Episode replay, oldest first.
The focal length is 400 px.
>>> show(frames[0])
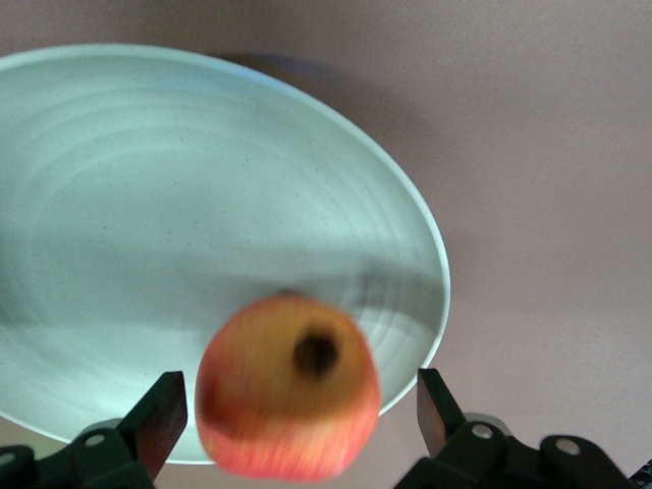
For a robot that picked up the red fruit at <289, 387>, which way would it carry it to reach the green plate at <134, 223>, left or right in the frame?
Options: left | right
left
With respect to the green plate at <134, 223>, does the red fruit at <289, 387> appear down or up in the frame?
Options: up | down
down
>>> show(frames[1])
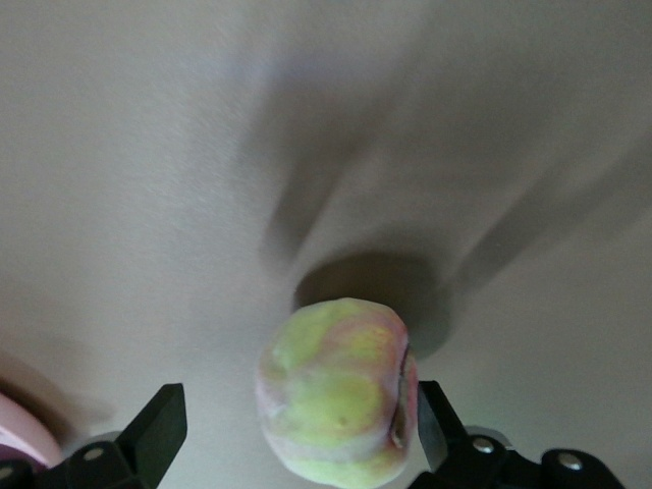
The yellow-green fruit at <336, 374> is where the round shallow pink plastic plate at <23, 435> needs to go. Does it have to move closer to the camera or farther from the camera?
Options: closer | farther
closer
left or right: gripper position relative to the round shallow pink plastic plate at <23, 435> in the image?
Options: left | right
right
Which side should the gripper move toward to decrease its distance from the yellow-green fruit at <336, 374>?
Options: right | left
right
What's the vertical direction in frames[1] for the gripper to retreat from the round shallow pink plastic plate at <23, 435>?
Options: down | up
up
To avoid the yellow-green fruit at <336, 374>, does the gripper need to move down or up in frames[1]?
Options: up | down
down
